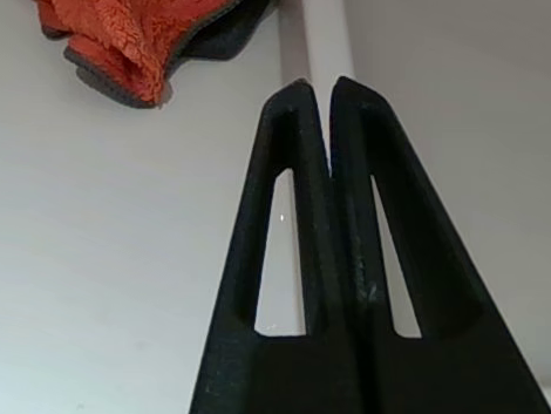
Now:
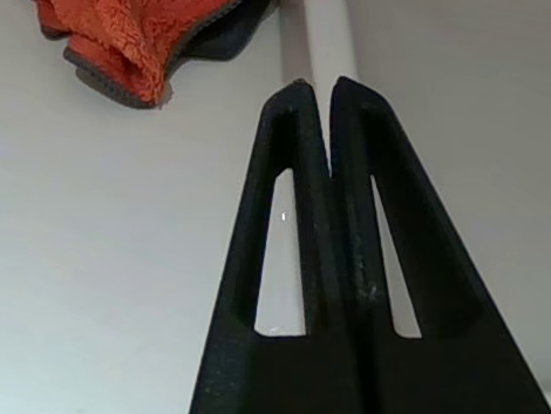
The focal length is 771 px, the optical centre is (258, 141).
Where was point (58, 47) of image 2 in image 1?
[58, 47]
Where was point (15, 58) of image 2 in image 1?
[17, 58]
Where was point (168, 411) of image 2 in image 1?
[167, 407]
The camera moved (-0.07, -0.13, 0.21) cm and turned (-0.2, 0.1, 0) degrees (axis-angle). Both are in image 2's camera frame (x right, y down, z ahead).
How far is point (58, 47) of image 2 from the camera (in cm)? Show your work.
Match in image 1: (58, 47)
Lens distortion: small
With the camera's turn undone = (58, 47) rotated by (0.2, -0.1, 0) degrees = (56, 44)
Shift in y = 44 - 47 = -3 px, too small to triangulate
Depth by eye ≈ 35.2 cm
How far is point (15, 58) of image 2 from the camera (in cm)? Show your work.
Match in image 1: (17, 58)
Lens distortion: small
With the camera's turn undone = (17, 58) rotated by (0.2, -0.1, 0) degrees = (15, 55)
Shift in y = 55 - 58 = -3 px, too small to triangulate
Depth by eye ≈ 34.8 cm
